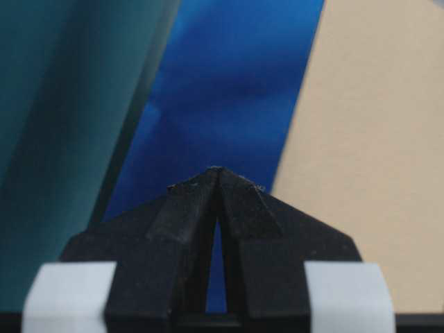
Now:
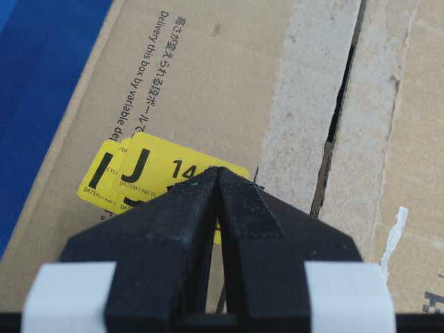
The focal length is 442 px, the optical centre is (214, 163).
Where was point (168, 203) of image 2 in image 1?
on the gripper
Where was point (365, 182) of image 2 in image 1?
out of view
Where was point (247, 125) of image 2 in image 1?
out of view
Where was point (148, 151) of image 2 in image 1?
out of view
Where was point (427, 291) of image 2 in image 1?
out of view
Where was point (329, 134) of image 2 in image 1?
out of view
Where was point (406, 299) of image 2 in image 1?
out of view
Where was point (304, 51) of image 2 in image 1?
out of view
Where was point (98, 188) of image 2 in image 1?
out of view
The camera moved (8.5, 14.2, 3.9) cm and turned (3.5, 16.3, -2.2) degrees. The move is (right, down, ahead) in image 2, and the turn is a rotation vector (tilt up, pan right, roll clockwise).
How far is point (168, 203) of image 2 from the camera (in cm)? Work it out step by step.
Same point in image 1: it moves with the camera, so can't triangulate
Estimated depth ≈ 10.4 cm
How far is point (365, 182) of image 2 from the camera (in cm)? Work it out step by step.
Same point in image 1: out of view, so can't triangulate
Estimated depth ≈ 19.6 cm
